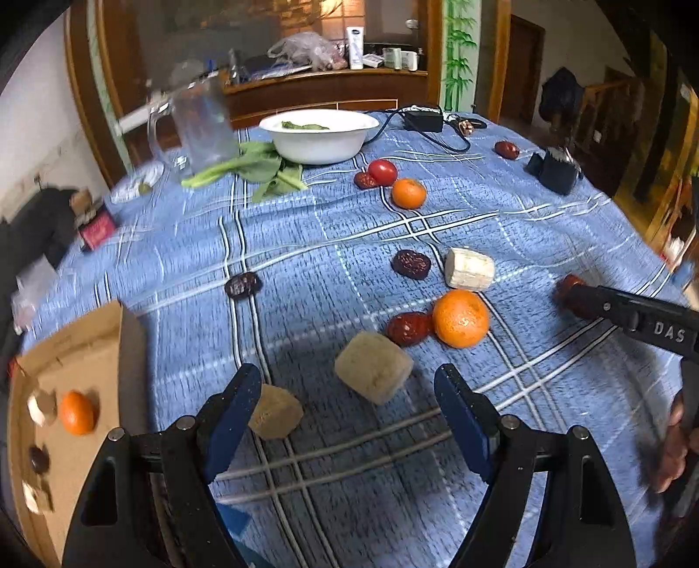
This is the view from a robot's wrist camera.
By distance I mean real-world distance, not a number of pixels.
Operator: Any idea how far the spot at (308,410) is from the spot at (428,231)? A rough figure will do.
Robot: approximately 17 centimetres
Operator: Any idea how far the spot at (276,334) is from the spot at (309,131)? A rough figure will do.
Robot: approximately 21 centimetres
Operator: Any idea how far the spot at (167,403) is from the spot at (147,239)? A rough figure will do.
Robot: approximately 20 centimetres
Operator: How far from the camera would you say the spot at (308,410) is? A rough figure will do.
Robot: approximately 14 centimetres
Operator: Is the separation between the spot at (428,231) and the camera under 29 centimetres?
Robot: yep
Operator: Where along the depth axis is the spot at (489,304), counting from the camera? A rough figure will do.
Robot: approximately 17 centimetres
